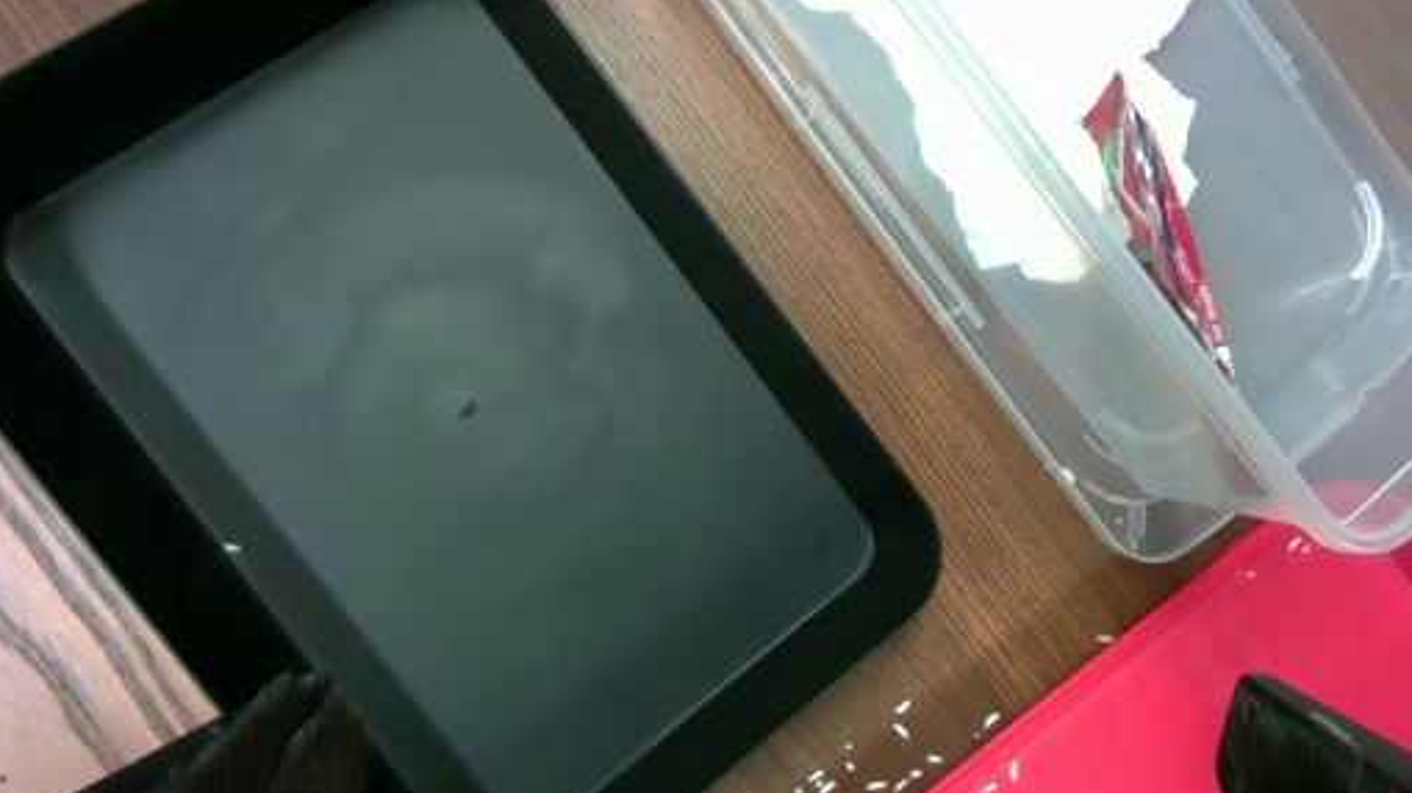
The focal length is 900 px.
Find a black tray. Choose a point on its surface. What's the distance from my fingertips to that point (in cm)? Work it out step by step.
Where the fingertips would meet: at (785, 722), depth ≈ 9.5 cm
Black tray: at (367, 342), depth ≈ 28.7 cm
Forward = object depth - fingertip depth = 28.7 - 9.5 = 19.2 cm
Right of the fingertips ≈ -13.5 cm
Down from the fingertips ≈ -5.3 cm
Total distance = √(forward² + right² + down²) = √(19.2² + (-13.5)² + (-5.3)²) = 24.1 cm
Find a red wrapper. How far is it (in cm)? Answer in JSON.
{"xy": [1163, 245], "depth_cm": 27.1}
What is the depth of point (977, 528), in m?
0.319
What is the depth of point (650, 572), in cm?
29.6
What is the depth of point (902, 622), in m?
0.305
